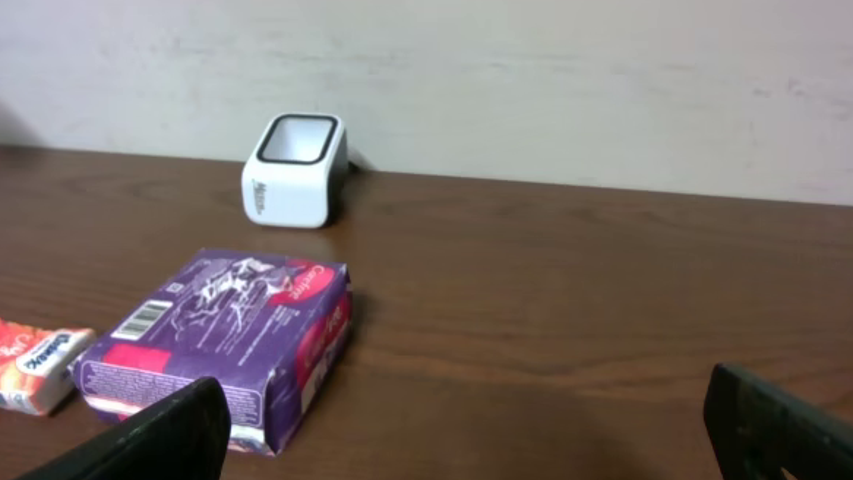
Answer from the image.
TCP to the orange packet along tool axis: 6.2 inches
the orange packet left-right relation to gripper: Left
